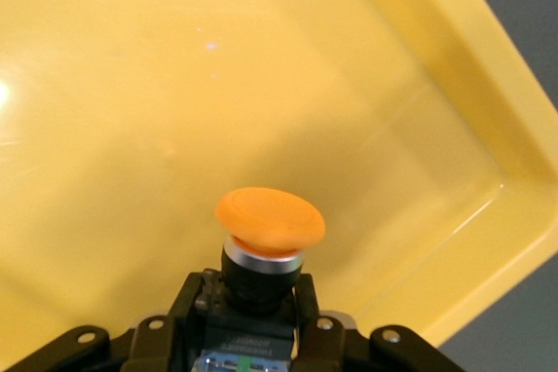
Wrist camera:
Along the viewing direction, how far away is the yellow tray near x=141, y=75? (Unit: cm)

15.9cm.

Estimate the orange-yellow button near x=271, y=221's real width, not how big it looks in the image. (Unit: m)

0.038m.

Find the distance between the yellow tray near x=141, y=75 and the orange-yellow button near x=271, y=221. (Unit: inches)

3.3in.

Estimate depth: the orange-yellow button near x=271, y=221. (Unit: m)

0.130m.

